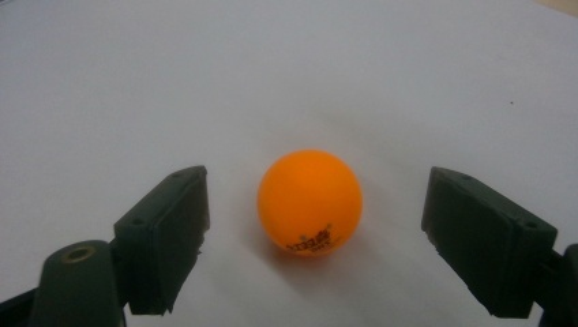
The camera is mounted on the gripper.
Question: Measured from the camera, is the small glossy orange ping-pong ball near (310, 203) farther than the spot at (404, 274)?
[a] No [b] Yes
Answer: a

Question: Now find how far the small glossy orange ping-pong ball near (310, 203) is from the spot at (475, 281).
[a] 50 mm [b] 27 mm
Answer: a

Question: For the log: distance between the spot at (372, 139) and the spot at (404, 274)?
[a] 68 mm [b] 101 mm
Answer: a

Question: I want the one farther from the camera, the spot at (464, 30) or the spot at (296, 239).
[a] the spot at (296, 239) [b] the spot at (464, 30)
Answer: b

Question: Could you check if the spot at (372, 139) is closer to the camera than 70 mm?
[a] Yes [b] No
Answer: b

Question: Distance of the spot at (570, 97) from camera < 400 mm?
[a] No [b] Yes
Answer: b

